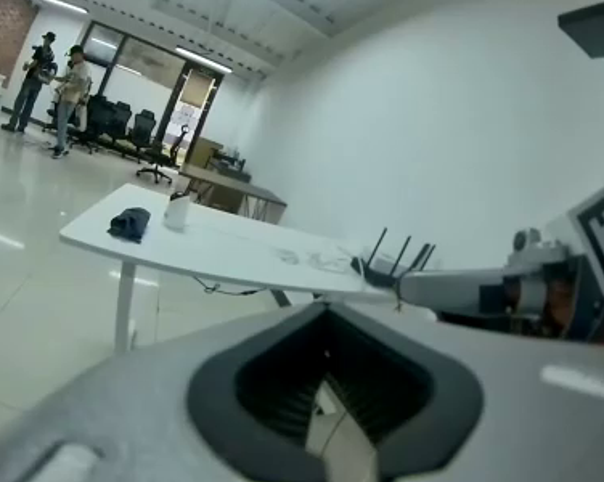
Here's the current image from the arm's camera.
Query: For this image, determine the depth of the point at (x=318, y=126).
Result: 202 cm
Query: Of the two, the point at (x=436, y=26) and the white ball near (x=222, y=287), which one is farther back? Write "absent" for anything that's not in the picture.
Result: absent
Query: If I'm looking through this camera, how far away is the point at (x=291, y=45)?
Result: 296 cm
Query: Depth-wise, how much farther is the point at (x=304, y=36) than the cloth near (x=129, y=224)? Write "absent" for anything that's not in the picture.
Result: 204 cm
